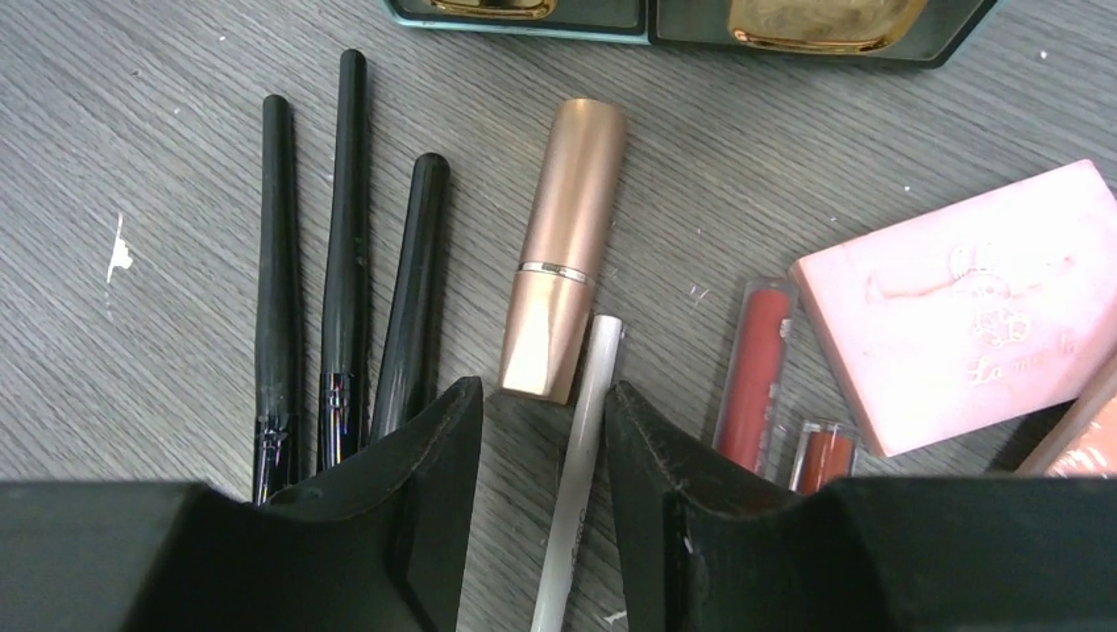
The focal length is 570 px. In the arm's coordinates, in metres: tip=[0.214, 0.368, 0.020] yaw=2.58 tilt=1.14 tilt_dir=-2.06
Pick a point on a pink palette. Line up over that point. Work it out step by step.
Pink palette: pixel (959, 303)
Spot straight below the gripper: (540, 392)
Error right in the image: about 0.102 m
Error up in the image: about 0.018 m
Image right, in the arm's axes = (cos(yaw), sin(yaw)) = (cos(2.58), sin(2.58)) = (-0.846, 0.533)
Image up, in the arm's axes = (-sin(yaw), cos(yaw)) = (-0.533, -0.846)
Move = error right * image right + error up * image up = 0.102 * (-0.846, 0.533) + 0.018 * (-0.533, -0.846) = (-0.096, 0.039) m
Target = tip + move = (0.214, 0.368) + (-0.096, 0.039) = (0.118, 0.407) m
Length of the move = sqrt((-0.096)^2 + 0.039^2) = 0.104 m
Already lined up (within 0.02 m)? 0.104 >= 0.02, so no
